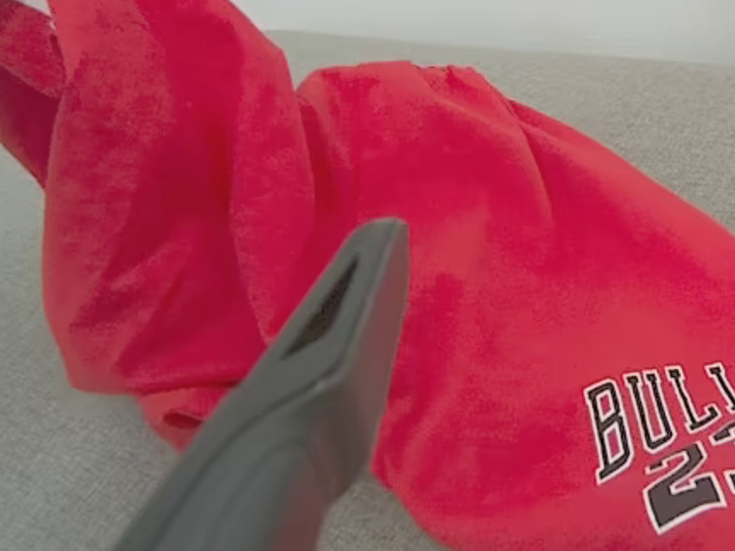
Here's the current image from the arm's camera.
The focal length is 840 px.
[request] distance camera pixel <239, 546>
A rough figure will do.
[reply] The camera is separated from pixel <239, 546> by 73 mm.
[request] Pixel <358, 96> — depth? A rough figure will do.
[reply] Pixel <358, 96> has a depth from the camera of 286 mm.
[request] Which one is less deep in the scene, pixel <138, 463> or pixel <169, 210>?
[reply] Depth-wise, of pixel <138, 463> and pixel <169, 210>, the nearer is pixel <169, 210>.
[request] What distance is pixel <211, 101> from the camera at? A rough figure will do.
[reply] Pixel <211, 101> lies at roughly 263 mm from the camera.
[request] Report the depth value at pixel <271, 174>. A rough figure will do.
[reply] The estimated depth of pixel <271, 174> from the camera is 258 mm.
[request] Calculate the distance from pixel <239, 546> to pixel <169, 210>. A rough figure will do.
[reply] The distance separating pixel <239, 546> and pixel <169, 210> is roughly 196 mm.
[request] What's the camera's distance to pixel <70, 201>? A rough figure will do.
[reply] The scene depth at pixel <70, 201> is 256 mm.
